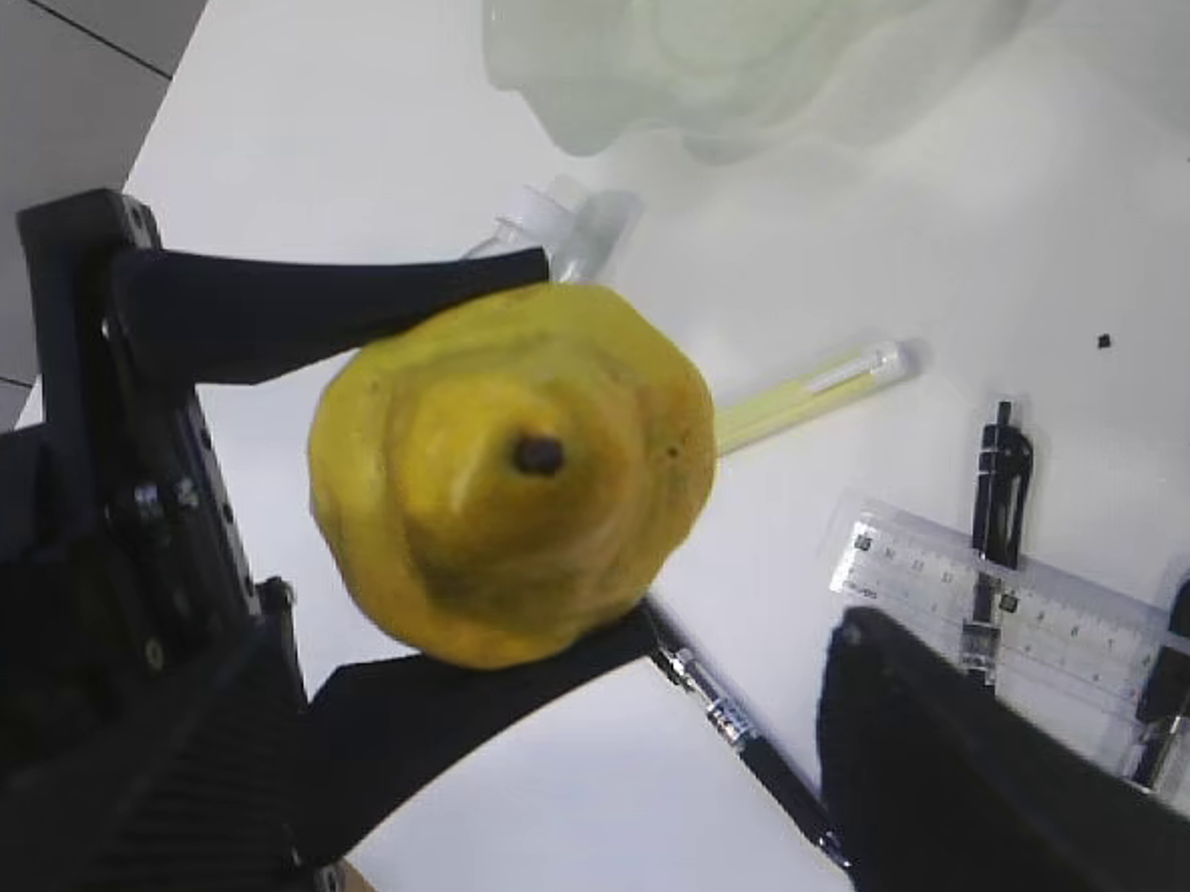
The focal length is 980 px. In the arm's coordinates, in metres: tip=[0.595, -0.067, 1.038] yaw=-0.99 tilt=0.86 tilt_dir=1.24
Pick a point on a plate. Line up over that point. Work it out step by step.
Plate: at (714, 61)
Going straight down, the gripper lands at: (977, 642)
Offset right in the picture ≈ -0.088 m
Offset up in the picture ≈ 0.252 m
Picture right, in the arm's axes = (cos(yaw), sin(yaw)) = (cos(-0.99), sin(-0.99)) = (0.549, -0.836)
Picture up, in the arm's axes = (-sin(yaw), cos(yaw)) = (0.836, 0.549)
Move = offset right × picture right + offset up × picture up = -0.088 × (0.549, -0.836) + 0.252 × (0.836, 0.549) = (0.162, 0.212) m
Target = tip + move = (0.595, -0.067) + (0.162, 0.212) = (0.757, 0.145) m
Length of the move = √(0.162² + 0.212²) = 0.267 m
Lined up before the move (within 0.02 m)? 0.267 ≥ 0.02, so no
